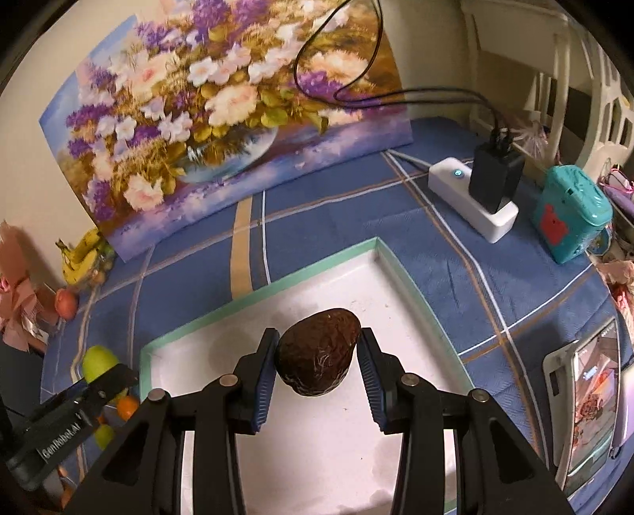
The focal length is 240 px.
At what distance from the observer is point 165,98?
219 millimetres

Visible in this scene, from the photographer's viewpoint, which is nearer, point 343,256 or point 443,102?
point 343,256

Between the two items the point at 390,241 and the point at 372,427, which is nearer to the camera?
the point at 372,427

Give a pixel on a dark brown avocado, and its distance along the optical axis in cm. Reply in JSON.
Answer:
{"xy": [317, 351], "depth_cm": 9.2}

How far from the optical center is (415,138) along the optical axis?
0.326 metres

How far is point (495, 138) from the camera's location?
0.140 metres

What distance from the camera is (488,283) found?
17.9cm

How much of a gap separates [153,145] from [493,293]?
0.453m

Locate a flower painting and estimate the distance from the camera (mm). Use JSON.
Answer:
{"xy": [222, 115], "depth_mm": 259}

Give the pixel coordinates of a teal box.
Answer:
(569, 212)

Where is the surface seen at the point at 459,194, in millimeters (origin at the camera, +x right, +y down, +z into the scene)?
(152, -82, 216)

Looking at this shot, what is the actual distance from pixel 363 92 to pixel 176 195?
0.315 metres

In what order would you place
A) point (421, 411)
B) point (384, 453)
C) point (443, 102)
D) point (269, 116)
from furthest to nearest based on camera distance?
point (443, 102) > point (269, 116) > point (384, 453) > point (421, 411)

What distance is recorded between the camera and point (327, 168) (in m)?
0.333

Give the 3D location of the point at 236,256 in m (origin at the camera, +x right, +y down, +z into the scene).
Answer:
(-0.093, -0.018, 0.277)

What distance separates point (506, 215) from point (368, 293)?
16.6 centimetres

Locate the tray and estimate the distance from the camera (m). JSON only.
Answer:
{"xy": [277, 436], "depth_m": 0.163}

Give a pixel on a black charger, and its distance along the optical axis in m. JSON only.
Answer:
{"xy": [482, 194], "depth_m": 0.187}

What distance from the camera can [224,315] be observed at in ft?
0.720

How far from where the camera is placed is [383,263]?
0.705ft

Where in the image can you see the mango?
(97,363)

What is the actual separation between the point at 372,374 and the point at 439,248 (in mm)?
176

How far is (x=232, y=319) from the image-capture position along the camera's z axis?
225 mm
